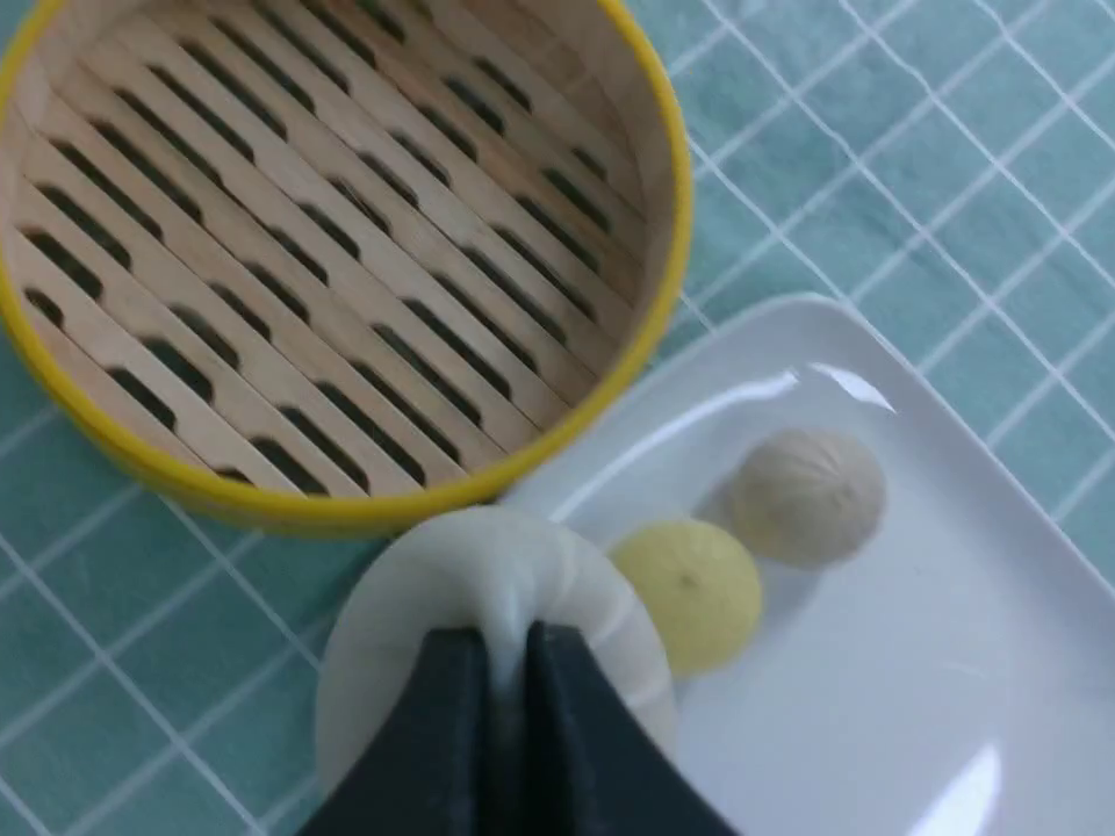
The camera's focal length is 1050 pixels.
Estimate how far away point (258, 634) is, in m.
0.36
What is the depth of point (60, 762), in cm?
34.0
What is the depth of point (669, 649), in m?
0.34
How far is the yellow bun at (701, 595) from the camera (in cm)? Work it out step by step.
True span ≈ 4.8 cm
Edges: (663, 523), (734, 656)
Apparent span = √((734 − 663)² + (656 − 523)²) = 151 px
Distance = focal length × true span ÷ apparent span = 1050 × 4.8 ÷ 151 = 33.4 cm
